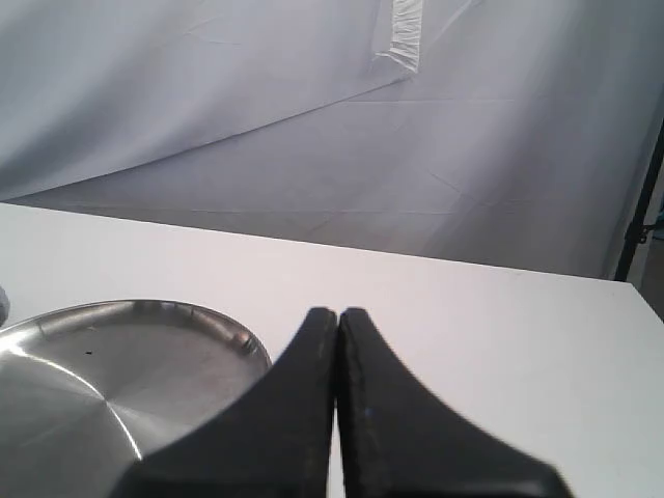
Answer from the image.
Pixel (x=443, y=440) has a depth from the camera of 6.3cm.
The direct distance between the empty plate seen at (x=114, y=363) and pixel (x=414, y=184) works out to 74.6cm.
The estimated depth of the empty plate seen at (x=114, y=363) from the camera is 45.0cm.
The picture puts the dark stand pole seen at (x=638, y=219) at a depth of 100.9cm.
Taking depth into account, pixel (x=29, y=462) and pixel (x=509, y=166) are 92.7cm apart.
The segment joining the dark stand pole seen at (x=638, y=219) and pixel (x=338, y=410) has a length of 108.5cm.
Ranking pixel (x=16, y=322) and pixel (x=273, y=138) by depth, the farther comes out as pixel (x=273, y=138).
